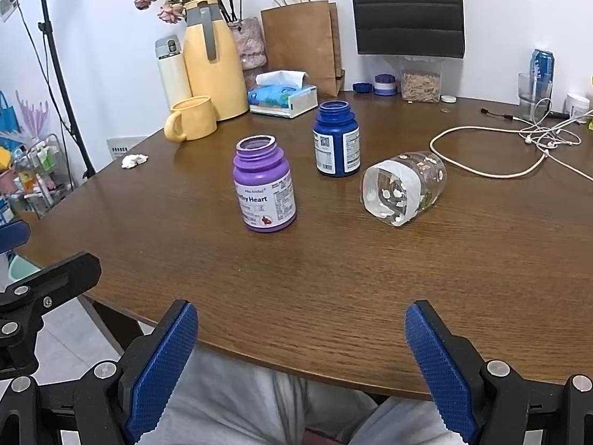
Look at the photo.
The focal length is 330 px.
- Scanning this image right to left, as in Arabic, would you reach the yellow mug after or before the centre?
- After
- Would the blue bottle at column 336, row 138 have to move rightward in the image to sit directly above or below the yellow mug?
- No
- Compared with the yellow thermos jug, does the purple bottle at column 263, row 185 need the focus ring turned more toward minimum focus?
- Yes
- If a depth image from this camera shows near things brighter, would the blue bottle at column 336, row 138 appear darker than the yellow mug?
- No
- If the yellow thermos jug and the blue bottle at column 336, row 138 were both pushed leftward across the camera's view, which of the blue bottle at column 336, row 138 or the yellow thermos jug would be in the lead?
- The yellow thermos jug
